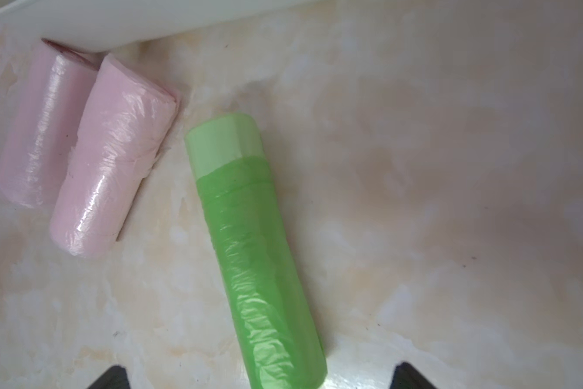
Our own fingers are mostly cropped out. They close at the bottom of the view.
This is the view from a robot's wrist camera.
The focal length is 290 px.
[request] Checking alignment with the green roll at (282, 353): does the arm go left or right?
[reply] Compared with the jaws, the green roll at (282, 353) is off to the right.
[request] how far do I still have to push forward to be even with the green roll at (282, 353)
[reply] Looking down the gripper's axis, the fingertips are behind the green roll at (282, 353) by 0.042 meters.
